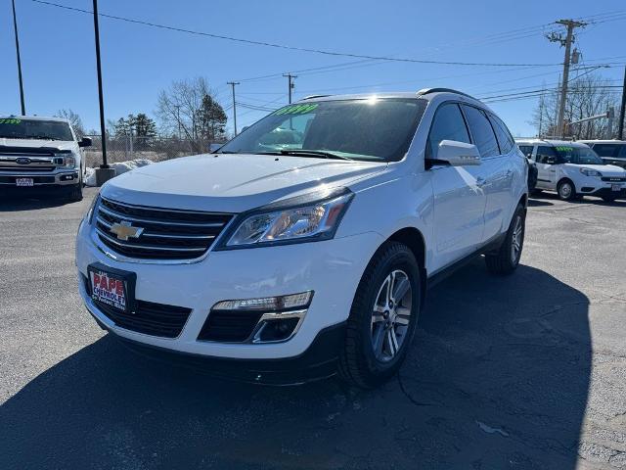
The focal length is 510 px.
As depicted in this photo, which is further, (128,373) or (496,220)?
(496,220)

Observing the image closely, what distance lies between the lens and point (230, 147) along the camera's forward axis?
425 centimetres

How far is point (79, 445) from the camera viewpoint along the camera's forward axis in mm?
2438

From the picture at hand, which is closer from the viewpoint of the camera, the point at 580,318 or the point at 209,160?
the point at 209,160

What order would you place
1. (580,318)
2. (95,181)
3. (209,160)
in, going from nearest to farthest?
(209,160)
(580,318)
(95,181)

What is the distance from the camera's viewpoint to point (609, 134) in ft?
136

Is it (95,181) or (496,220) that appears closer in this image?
(496,220)

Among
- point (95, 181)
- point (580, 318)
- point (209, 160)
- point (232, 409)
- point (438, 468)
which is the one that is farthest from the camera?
point (95, 181)

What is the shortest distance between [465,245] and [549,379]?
1.27m

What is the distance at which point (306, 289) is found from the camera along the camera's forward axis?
7.79 ft

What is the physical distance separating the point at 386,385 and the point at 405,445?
0.60 metres

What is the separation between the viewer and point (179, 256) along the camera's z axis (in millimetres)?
2455

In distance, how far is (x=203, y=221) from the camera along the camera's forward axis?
2.45 meters

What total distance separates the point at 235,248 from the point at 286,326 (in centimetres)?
45

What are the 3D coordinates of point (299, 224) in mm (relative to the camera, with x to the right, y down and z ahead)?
(-64, -50, 2459)

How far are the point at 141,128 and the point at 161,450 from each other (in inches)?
2915

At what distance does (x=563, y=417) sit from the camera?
2.79m

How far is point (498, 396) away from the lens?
300cm

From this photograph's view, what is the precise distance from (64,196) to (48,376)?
934 centimetres

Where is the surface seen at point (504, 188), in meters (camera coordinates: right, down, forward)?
(1.89, -0.46, 5.02)

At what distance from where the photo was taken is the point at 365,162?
10.6 feet

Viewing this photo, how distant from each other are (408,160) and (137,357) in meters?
2.18

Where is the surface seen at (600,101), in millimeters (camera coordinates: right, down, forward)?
(35034, -16294, 61781)
